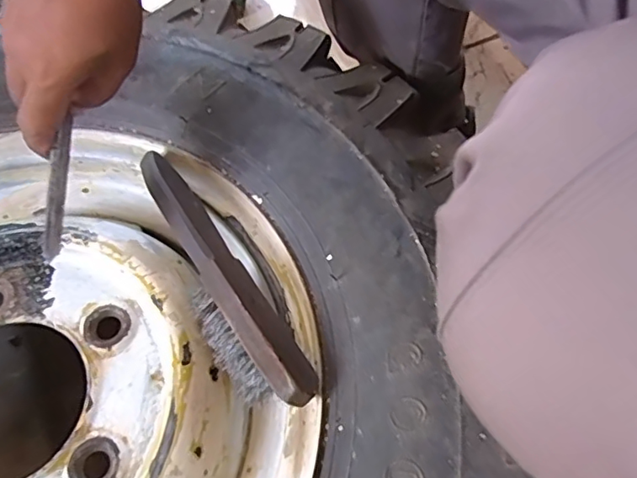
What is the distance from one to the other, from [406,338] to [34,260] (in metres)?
0.298

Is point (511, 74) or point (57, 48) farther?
point (511, 74)

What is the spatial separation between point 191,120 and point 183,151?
0.085ft

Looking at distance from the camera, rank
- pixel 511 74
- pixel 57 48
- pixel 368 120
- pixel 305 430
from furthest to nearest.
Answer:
pixel 511 74 > pixel 368 120 > pixel 305 430 > pixel 57 48

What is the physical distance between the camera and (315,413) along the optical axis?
1.187 feet

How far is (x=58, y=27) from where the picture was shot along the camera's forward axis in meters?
0.309

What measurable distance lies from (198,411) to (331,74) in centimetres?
28.8

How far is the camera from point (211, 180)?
44.8cm

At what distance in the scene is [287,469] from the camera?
1.151ft

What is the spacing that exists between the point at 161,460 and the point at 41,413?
0.823 feet

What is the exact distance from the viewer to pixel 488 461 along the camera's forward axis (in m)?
0.316

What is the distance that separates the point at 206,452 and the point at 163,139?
0.816ft

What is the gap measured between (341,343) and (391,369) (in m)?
0.041

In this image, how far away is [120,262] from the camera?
42.1 centimetres

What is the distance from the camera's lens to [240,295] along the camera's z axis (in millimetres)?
379

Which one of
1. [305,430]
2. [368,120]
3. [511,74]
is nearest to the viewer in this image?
[305,430]

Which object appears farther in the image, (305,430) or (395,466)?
(305,430)

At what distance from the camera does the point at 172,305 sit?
40.3 cm

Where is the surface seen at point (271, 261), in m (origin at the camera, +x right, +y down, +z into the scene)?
(-0.035, 0.017, 0.417)

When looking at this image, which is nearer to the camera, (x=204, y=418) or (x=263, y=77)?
(x=204, y=418)

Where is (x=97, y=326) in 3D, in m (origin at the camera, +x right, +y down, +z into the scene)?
(-0.165, 0.066, 0.414)

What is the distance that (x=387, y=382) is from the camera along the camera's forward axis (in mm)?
343

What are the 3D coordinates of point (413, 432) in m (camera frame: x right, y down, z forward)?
(0.055, 0.112, 0.323)
